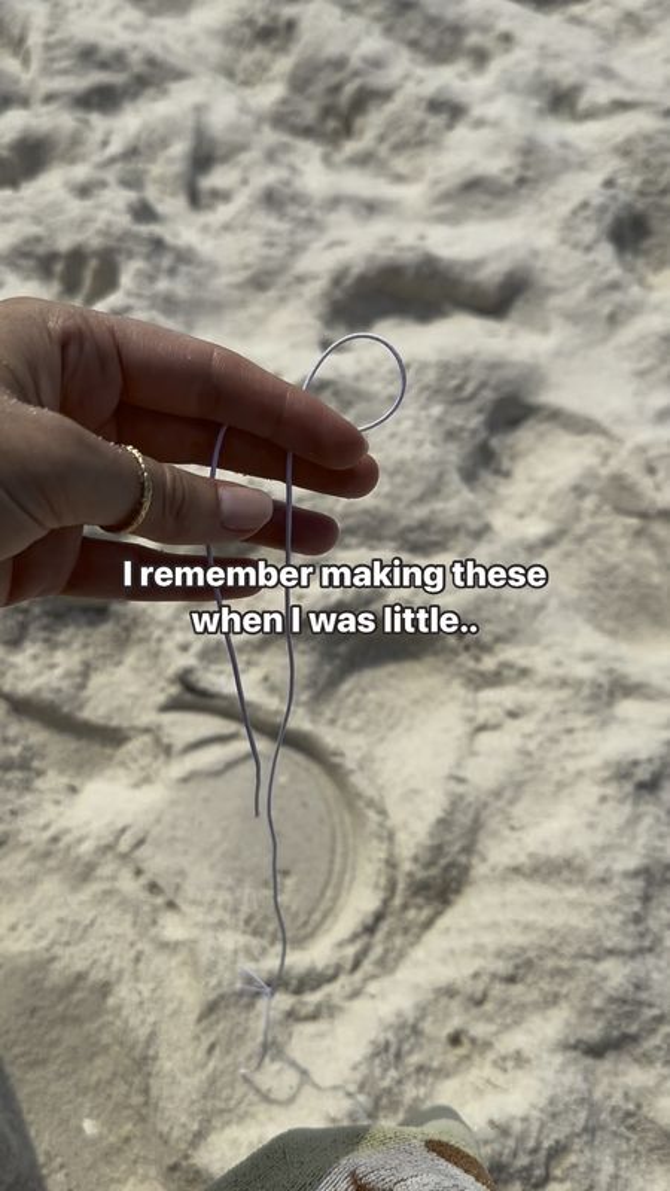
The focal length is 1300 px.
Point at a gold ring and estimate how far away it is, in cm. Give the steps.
Location: (142, 500)
Opposite edges: (130, 532), (140, 451)
Size in pixels = sqrt((140 - 130)**2 + (532 - 451)**2) = 82 px
True size ~ 1.9 cm
Distance from the camera = focal length * true size / size in pixels = 1300 * 1.9 / 82 = 30.1 cm
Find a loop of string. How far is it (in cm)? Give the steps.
Location: (289, 694)
Opposite edges: (241, 1069), (343, 337)
Size in pixels = sqrt((343 - 241)**2 + (1069 - 337)**2) = 739 px
True size ~ 20.2 cm
Distance from the camera = focal length * true size / size in pixels = 1300 * 20.2 / 739 = 35.5 cm
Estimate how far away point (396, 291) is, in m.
0.49
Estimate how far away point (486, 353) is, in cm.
46.5
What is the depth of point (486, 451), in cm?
46.0
